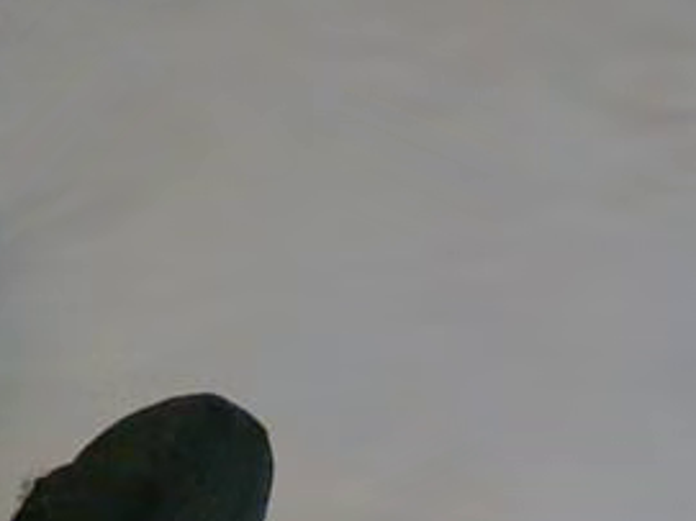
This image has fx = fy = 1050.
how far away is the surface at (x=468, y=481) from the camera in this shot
0.320 meters
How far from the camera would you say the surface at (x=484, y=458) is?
0.328 meters
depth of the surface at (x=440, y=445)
0.336 meters
